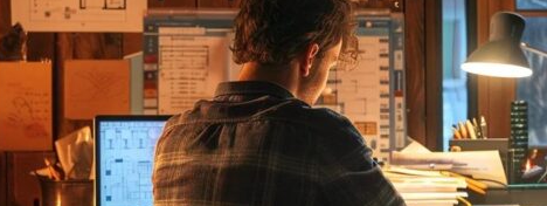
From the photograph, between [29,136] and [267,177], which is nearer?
[267,177]

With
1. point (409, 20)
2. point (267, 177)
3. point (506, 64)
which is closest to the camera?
point (267, 177)

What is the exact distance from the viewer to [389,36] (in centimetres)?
301

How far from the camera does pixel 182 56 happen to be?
9.81 ft

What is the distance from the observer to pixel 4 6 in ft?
9.88

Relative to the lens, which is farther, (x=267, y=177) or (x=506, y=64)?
(x=506, y=64)

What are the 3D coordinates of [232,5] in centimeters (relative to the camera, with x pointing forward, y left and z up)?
(302, 13, 31)

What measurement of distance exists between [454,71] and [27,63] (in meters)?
1.52

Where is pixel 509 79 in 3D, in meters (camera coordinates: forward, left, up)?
(3.14, -0.79, 0.08)

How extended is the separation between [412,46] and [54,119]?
3.83ft

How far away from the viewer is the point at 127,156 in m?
2.42

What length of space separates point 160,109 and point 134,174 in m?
0.59

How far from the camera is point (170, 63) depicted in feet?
9.81

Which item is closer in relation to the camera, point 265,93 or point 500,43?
point 265,93

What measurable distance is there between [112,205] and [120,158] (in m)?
0.12

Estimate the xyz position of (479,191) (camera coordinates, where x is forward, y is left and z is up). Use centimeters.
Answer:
(258, -57, -24)

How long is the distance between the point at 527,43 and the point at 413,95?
441mm

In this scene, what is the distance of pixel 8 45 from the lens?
3.00m

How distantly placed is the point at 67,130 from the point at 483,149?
1303 millimetres

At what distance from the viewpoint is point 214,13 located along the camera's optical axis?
300cm

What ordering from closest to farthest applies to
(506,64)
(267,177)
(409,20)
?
(267,177)
(506,64)
(409,20)

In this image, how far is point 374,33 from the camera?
3004 millimetres

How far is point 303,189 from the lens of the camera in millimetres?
1571
